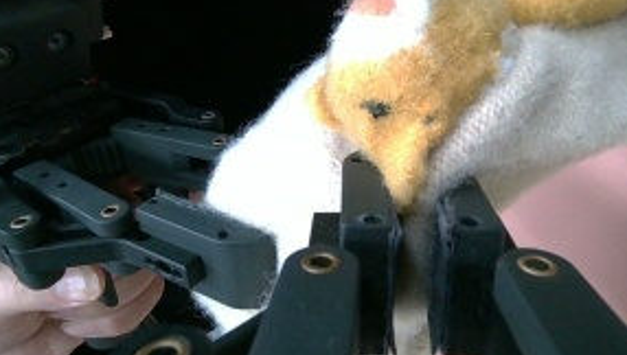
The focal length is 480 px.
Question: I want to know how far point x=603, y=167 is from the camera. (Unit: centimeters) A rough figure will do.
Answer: 28cm

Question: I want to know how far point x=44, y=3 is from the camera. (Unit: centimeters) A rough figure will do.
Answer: 17cm

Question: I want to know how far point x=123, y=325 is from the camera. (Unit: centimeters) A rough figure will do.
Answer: 21cm

